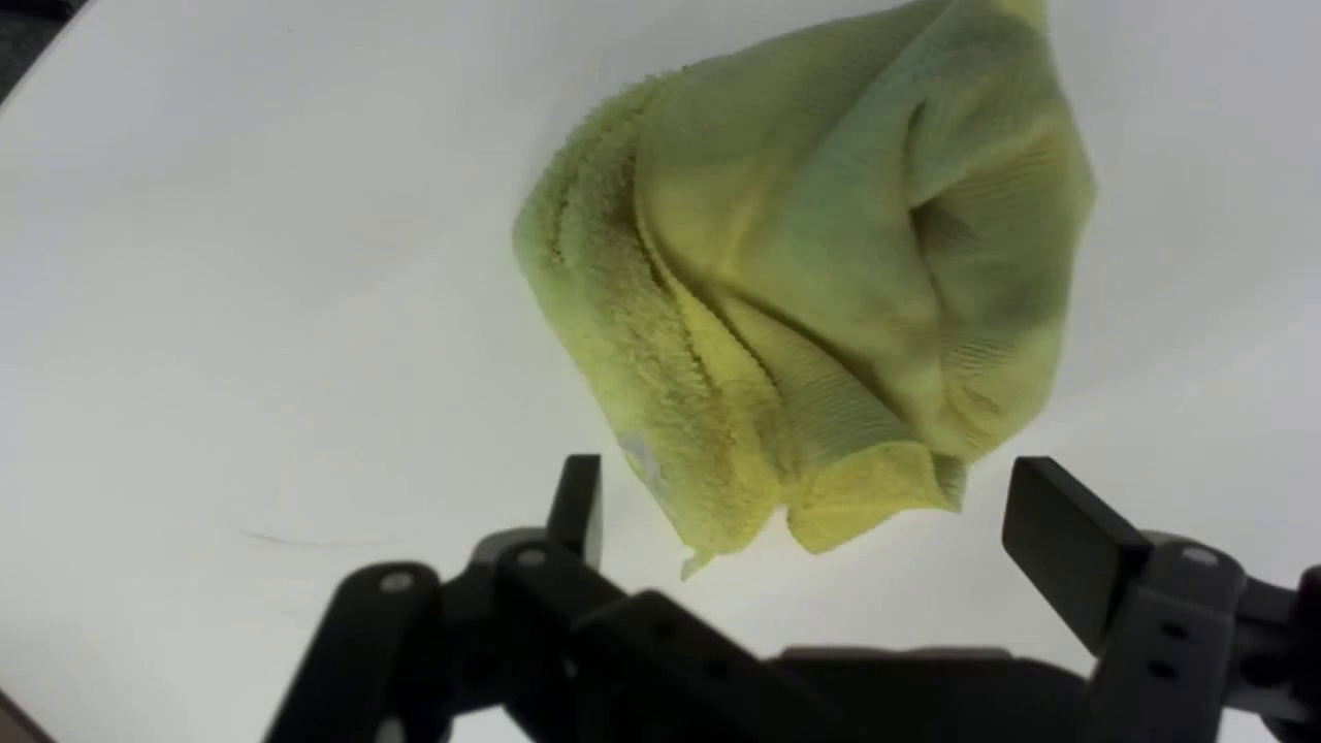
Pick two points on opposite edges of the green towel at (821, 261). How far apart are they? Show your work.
True size ≈ 13.0 cm
Edge pixels: (753, 46), (900, 510)
Apparent size = √((900 − 753)² + (510 − 46)²) = 487 px
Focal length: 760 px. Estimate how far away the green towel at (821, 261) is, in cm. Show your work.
Depth = focal length × true size / apparent size = 760 × 13.0 / 487 = 20.3 cm
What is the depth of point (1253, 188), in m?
0.216
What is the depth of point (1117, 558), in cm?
12.4
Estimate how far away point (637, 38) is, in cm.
22.3
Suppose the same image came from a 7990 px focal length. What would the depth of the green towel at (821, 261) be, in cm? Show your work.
Depth = focal length × true size / apparent size = 7990 × 13.0 / 487 = 213.3 cm
